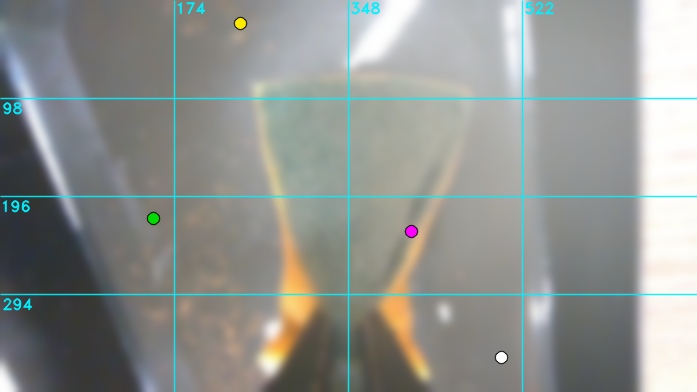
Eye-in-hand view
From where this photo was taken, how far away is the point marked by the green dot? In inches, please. Approximately 5.4 in
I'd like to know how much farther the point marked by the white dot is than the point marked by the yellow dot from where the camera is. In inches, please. Approximately 1.1 in
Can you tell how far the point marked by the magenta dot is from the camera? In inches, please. Approximately 4.3 in
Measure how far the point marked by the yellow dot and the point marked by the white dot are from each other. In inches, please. Approximately 6.3 in
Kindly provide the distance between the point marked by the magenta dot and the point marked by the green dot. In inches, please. Approximately 3.9 in
